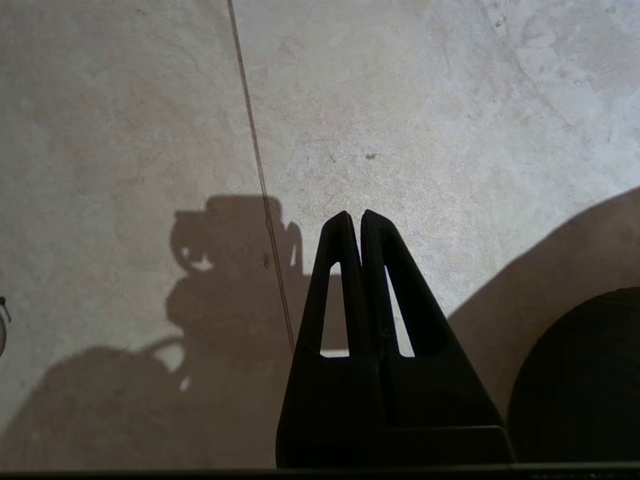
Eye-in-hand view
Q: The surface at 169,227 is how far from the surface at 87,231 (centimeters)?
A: Straight line: 5.5 centimeters.
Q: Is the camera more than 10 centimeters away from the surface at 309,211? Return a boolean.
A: True
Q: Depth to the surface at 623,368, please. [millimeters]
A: Somewhere near 219 millimeters.
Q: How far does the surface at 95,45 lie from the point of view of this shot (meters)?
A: 0.288 meters, roughly.
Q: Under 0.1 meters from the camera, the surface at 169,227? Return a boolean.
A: False
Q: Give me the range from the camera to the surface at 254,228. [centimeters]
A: Estimated at 29.1 centimeters.
